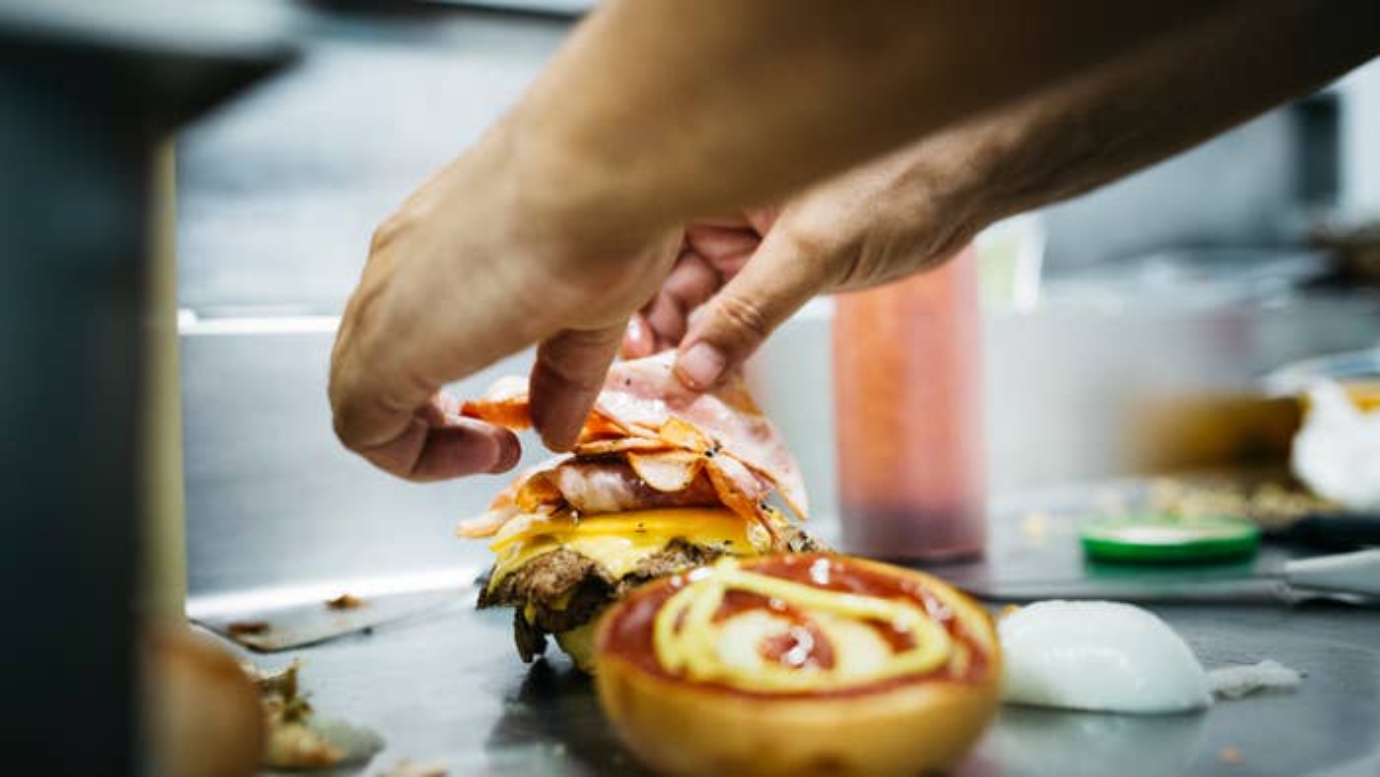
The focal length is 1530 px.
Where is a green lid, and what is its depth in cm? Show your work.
Pixel: (1168, 539)
Edges: (1081, 537), (1258, 539)
Size in the image = √((1258 − 1081)² + (539 − 537)²) = 177 px
Real size ≈ 8.0 cm
Distance from the camera = focal length × real size ÷ size in the image = 1530 × 8.0 ÷ 177 = 69.2 cm
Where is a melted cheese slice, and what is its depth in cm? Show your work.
Pixel: (627, 537)
Edges: (489, 547), (759, 527)
Size in the image = √((759 − 489)² + (547 − 527)²) = 271 px
Real size ≈ 9.1 cm
Distance from the camera = focal length × real size ÷ size in the image = 1530 × 9.1 ÷ 271 = 51.4 cm
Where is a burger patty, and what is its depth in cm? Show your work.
Pixel: (586, 588)
Edges: (480, 604), (811, 537)
Size in the image = √((811 − 480)² + (604 − 537)²) = 338 px
Real size ≈ 10.8 cm
Distance from the camera = focal length × real size ÷ size in the image = 1530 × 10.8 ÷ 338 = 48.9 cm
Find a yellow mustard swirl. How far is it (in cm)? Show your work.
Pixel: (756, 626)
Edges: (653, 626), (953, 645)
Size in the image = √((953 − 653)² + (645 − 626)²) = 301 px
Real size ≈ 7.5 cm
Distance from the camera = focal length × real size ÷ size in the image = 1530 × 7.5 ÷ 301 = 38.1 cm
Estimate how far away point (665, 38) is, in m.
0.332
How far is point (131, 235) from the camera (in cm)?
28.3
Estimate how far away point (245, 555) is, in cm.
65.6
